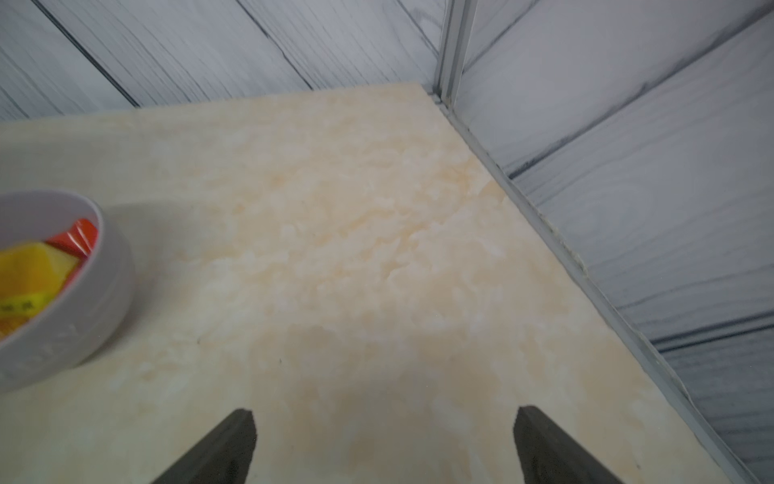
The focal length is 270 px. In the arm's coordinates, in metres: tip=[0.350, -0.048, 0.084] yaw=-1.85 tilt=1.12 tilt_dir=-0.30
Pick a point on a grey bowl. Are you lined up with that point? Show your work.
Grey bowl: pixel (96, 301)
Going straight down, the gripper lands at: (378, 437)
Offset right in the image ~ -0.152 m
Offset up in the image ~ 0.050 m
Image right, in the arm's axes = (cos(yaw), sin(yaw)) = (cos(-1.85), sin(-1.85)) = (-0.276, -0.961)
Image up, in the arm's axes = (-sin(yaw), cos(yaw)) = (0.961, -0.276)
Move = offset right * image right + offset up * image up = -0.152 * (-0.276, -0.961) + 0.050 * (0.961, -0.276) = (0.090, 0.132) m
Target = tip + move = (0.350, -0.048) + (0.090, 0.132) = (0.440, 0.084) m
Distance to move = sqrt(0.090**2 + 0.132**2) = 0.160 m
Lined up (within 0.02 m)? 0.160 >= 0.02, so no
